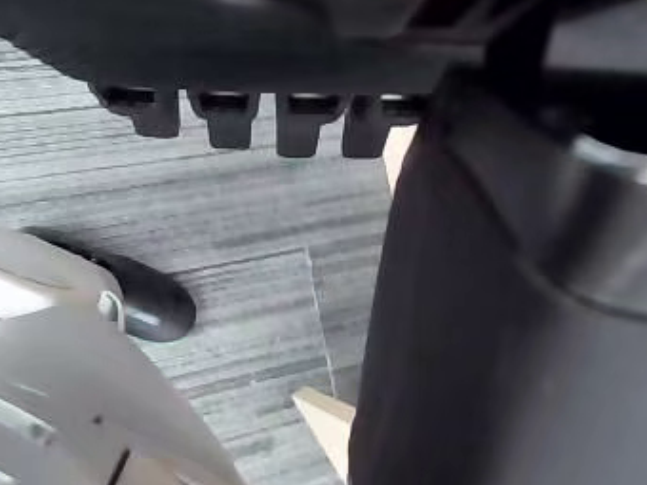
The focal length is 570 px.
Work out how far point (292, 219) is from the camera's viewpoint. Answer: It's 63.6 cm away.
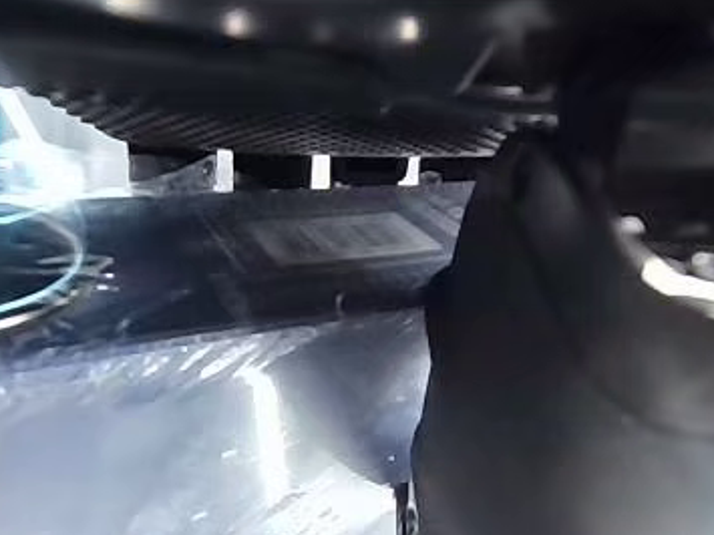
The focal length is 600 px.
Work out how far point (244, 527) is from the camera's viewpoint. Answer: It's 8.2 cm away.
